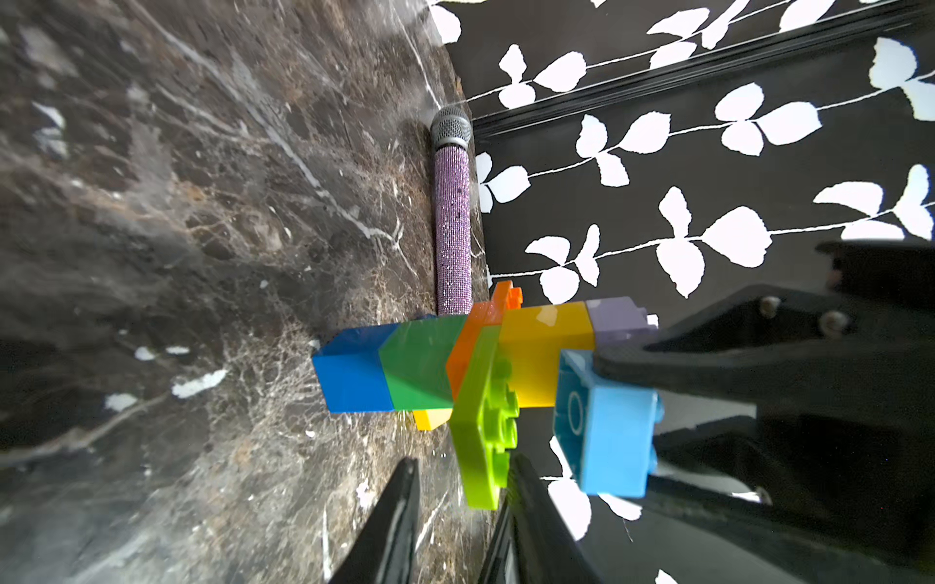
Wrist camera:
Could you estimate how far the glittery microphone at (454, 228) is from the fingertips of the gripper? Reply in plain English.

From the fingertips, the distance to the glittery microphone at (454, 228) comes to 28 centimetres.

What's the distance to the lime brick at (482, 424) from the camera position? Reply in plain English.

The camera sees the lime brick at (482, 424) at a depth of 11 centimetres.

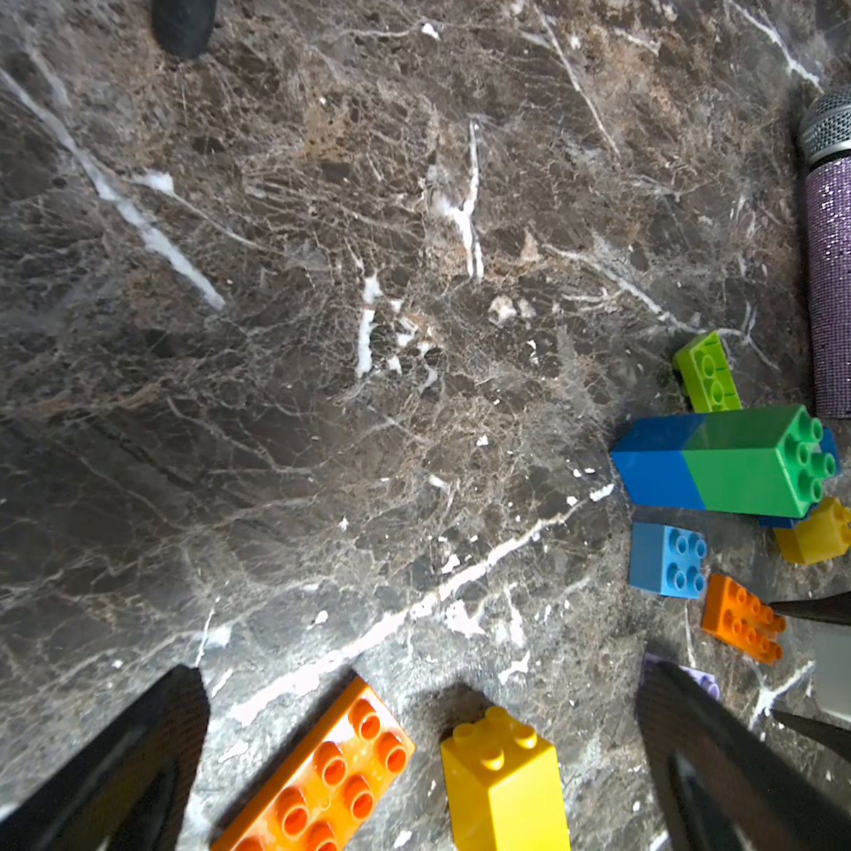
Could you estimate how far the blue-and-green stem at (726, 460) is from the fingertips of the gripper? Reply in plain English.

From the fingertips, the distance to the blue-and-green stem at (726, 460) comes to 17 centimetres.

What's the distance to the lime brick at (707, 371) from the camera position? Reply in plain English.

The camera sees the lime brick at (707, 371) at a depth of 29 centimetres.

